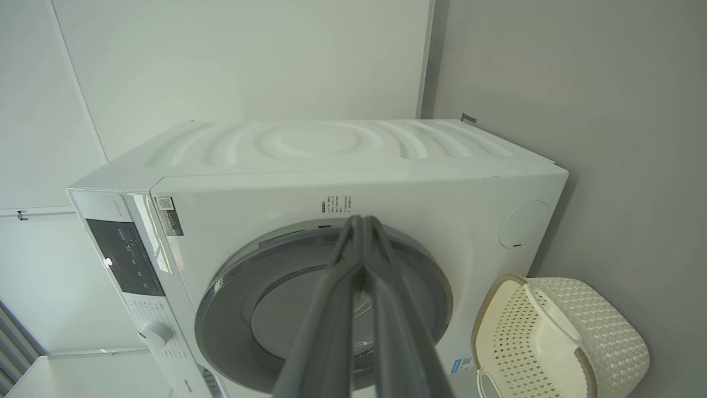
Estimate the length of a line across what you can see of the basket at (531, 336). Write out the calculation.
Real size ≈ 26.2 cm
Endpoints: (472, 336), (639, 336)
Apparent size = 639 − 472 = 167 px
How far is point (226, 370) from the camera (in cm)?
43.9
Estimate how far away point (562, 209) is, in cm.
48.5
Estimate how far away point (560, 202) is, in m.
0.487
